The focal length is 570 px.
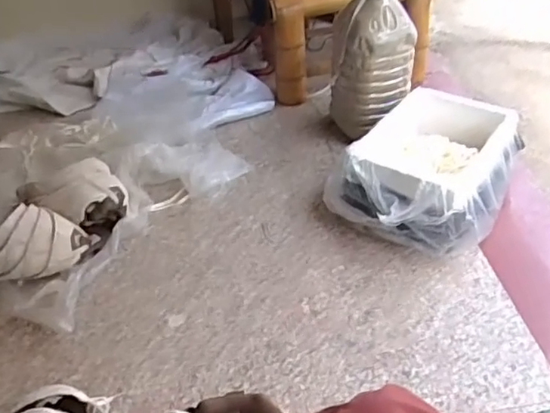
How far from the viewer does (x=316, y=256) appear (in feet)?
3.86

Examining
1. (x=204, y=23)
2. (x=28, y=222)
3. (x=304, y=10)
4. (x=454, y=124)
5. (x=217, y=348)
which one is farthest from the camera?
(x=204, y=23)

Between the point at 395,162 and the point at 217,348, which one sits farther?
the point at 395,162

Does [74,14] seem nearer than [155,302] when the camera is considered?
No

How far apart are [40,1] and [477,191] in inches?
69.53

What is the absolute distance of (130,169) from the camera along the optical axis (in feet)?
4.41

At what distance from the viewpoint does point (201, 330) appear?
1055 millimetres

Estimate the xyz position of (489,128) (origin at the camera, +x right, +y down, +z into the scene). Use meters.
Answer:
(0.474, -0.173, 1.256)

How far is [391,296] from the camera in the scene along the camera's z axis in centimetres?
108.4

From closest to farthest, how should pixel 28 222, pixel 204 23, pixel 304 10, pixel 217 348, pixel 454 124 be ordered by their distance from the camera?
pixel 217 348, pixel 28 222, pixel 454 124, pixel 304 10, pixel 204 23

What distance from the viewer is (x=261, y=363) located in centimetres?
98.3

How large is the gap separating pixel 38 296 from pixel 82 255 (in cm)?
13.3

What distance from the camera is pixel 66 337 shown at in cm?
105.0

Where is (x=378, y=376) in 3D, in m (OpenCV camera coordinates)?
(0.174, 0.284, 0.954)

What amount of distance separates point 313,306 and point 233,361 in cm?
18.7

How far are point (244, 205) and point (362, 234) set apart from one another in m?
0.29

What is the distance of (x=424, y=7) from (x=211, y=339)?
109.1 cm

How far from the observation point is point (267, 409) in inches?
16.87

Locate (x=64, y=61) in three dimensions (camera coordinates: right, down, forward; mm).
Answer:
(-689, -474, 1889)

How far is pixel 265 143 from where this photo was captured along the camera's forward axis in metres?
1.53

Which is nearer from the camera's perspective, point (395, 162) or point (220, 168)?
point (395, 162)

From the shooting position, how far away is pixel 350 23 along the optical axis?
4.457 feet

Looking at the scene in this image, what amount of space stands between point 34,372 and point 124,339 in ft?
0.52
